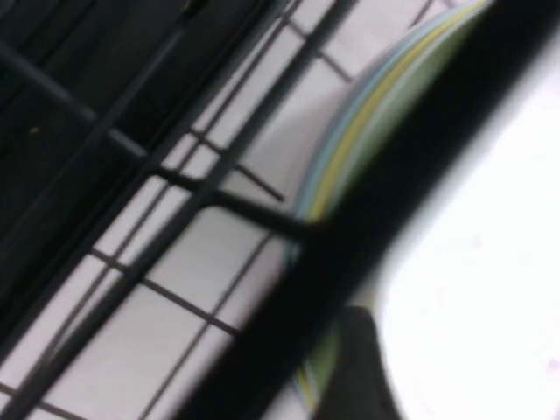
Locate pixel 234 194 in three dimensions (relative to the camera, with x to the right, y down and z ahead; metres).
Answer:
(-0.016, -0.007, 0.184)

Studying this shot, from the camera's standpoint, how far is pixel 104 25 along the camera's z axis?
15.8cm

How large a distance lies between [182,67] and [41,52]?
1.59 inches

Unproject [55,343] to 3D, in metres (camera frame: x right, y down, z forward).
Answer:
(-0.071, 0.040, 0.168)

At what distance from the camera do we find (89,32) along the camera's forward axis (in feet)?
0.51

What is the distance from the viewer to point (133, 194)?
0.556 feet

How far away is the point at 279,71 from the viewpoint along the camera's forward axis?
0.18 meters

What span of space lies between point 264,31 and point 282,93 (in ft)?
0.07

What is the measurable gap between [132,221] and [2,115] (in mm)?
47

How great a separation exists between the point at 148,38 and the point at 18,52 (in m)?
0.04

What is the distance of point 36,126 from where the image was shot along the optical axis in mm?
155

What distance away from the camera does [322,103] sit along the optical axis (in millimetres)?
192

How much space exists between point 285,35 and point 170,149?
56mm

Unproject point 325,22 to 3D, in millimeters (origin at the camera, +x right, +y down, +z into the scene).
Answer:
(15, -67, 187)

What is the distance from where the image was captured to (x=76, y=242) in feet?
0.54

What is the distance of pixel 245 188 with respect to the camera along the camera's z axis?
0.19 m

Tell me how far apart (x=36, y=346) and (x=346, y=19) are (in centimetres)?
14.9

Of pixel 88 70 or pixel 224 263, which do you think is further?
pixel 224 263

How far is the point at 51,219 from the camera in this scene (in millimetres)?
160
